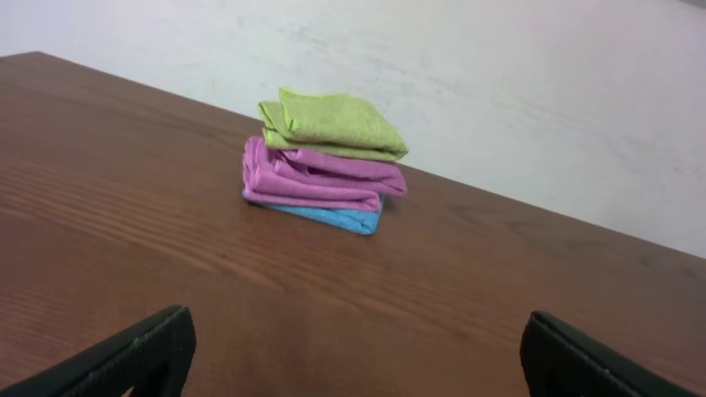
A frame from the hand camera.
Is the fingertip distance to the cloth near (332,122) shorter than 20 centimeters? no
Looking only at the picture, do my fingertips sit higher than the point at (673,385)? yes
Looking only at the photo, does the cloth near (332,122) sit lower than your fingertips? no
